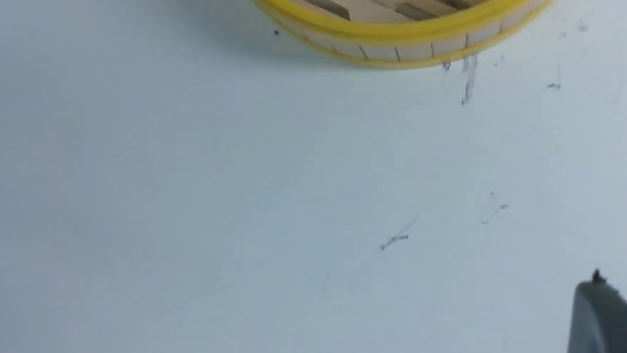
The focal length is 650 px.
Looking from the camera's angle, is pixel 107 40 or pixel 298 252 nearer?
pixel 298 252

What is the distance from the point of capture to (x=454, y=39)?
31.4 cm

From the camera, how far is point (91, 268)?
41.3 centimetres

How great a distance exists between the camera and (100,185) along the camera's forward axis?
0.418m

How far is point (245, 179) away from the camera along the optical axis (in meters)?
0.390

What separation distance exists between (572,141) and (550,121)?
16 millimetres

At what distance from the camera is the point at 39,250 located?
0.425 m

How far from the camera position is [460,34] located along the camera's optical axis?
0.307 m

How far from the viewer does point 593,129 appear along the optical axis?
334 millimetres

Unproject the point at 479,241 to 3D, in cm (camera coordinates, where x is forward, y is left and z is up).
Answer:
(34.7, -9.0, -3.5)

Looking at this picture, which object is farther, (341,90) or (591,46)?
(341,90)

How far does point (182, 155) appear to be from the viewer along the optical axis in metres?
0.404

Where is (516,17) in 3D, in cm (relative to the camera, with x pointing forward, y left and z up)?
(31.3, -10.0, 7.8)

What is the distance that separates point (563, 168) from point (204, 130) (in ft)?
0.689

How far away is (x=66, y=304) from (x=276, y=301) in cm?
13.7

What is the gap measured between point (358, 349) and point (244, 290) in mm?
75

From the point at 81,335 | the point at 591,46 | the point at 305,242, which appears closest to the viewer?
the point at 591,46

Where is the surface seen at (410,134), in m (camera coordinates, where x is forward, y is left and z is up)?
(0.362, -0.055, 0.024)

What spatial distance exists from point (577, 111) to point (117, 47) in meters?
0.282

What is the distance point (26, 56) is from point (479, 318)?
33.1 cm

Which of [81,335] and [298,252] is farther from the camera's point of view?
[81,335]

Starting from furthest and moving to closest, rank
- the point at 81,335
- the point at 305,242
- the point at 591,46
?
the point at 81,335 > the point at 305,242 > the point at 591,46

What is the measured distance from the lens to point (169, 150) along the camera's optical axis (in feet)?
1.333
